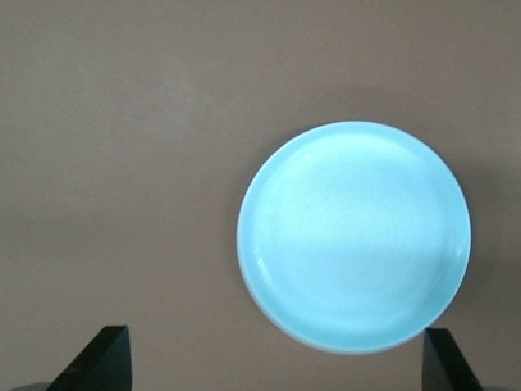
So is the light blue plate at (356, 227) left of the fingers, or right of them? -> right
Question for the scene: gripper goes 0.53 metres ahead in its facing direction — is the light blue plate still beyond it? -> no
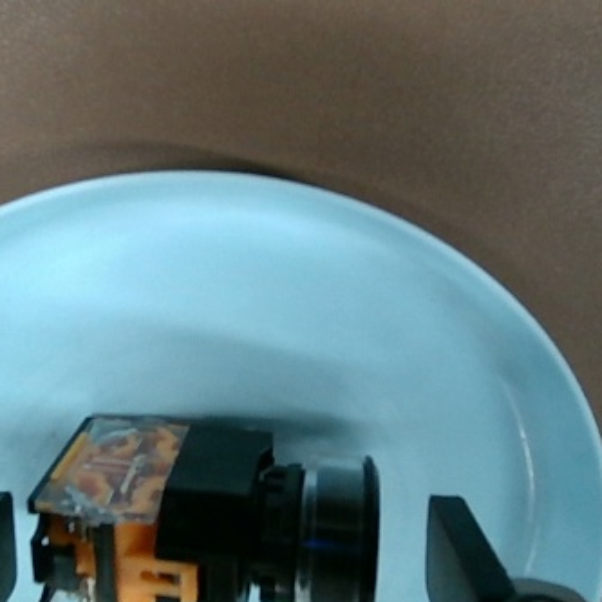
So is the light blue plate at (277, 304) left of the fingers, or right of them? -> right
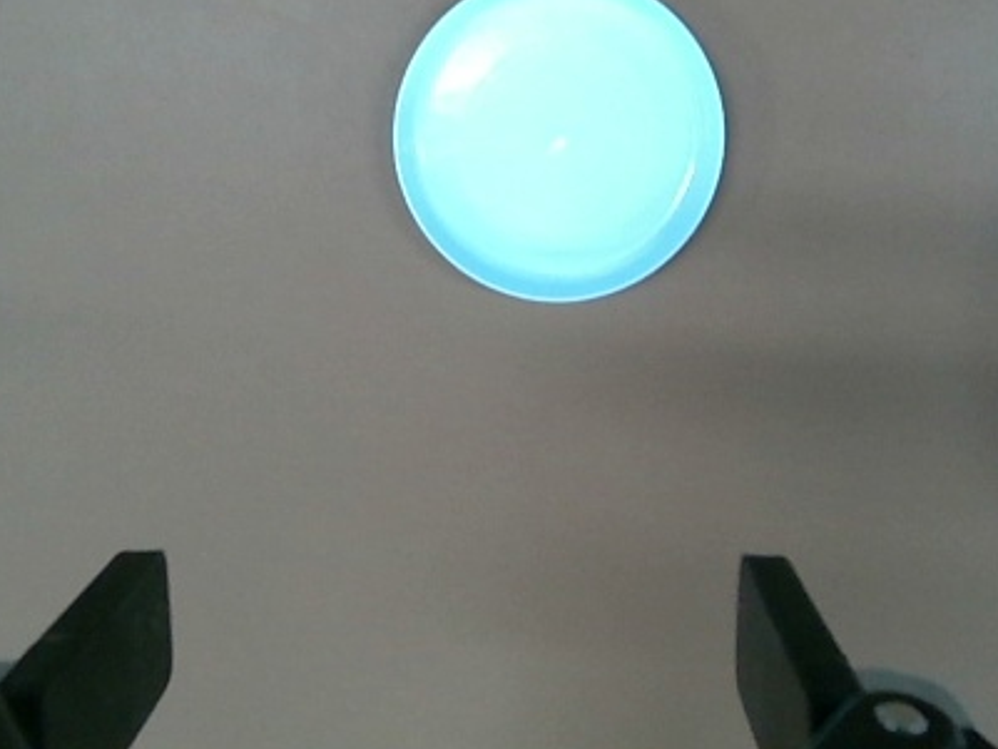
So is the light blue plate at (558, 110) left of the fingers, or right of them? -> right
